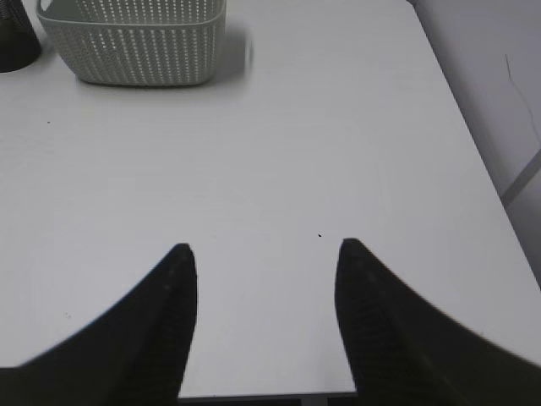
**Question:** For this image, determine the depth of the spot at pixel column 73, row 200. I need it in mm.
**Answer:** The camera is 401 millimeters from the spot at pixel column 73, row 200.

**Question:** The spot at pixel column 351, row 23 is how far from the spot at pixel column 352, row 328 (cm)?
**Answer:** Just about 56.9 centimeters.

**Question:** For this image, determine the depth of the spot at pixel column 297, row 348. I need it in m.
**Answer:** Somewhere near 0.321 meters.

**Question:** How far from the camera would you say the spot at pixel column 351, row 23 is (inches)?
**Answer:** The depth is 23.5 inches.

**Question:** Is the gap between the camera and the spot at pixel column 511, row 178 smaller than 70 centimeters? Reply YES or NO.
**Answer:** YES

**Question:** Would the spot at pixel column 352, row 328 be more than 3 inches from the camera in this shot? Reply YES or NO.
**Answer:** YES

